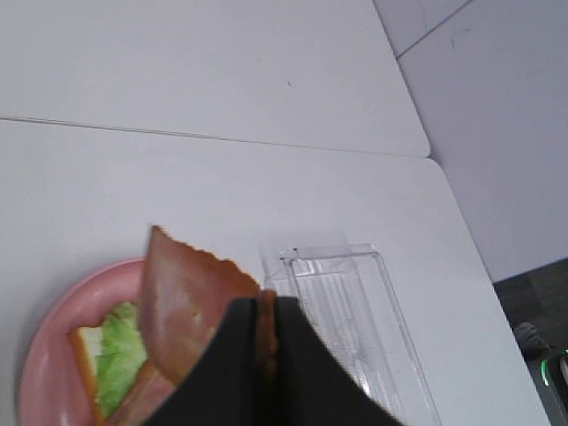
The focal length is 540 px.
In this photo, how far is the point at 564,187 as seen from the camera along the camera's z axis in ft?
2.42

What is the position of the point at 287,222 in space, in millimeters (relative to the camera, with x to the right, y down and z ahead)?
(4, 11, 600)

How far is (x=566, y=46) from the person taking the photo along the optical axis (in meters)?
0.72

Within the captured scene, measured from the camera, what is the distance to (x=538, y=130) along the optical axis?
2.473 feet

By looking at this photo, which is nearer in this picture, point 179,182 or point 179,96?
point 179,182

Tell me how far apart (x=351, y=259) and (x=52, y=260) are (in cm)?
31.4

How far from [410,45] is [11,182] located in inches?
26.51

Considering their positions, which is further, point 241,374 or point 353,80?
point 353,80

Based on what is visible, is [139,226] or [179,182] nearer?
[139,226]

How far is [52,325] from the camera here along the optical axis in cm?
38.6

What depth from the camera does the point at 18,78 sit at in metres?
0.47

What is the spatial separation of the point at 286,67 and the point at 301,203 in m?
0.20

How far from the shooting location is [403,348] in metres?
0.58

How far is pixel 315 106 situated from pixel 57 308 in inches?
17.60

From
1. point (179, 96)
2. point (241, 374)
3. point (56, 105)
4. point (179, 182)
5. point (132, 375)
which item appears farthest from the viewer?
point (179, 96)

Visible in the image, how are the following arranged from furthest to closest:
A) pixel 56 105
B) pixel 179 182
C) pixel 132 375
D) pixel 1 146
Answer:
pixel 179 182, pixel 56 105, pixel 1 146, pixel 132 375

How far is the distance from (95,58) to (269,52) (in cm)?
25.4

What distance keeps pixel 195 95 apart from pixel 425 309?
0.38 meters

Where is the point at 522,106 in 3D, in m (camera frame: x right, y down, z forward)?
(0.328, -0.148, 0.767)

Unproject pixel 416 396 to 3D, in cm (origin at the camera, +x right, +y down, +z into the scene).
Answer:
(14.1, 19.5, 59.7)

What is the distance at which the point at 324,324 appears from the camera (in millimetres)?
570

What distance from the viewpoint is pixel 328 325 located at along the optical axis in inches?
22.54

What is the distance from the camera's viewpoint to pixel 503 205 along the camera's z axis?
0.79m
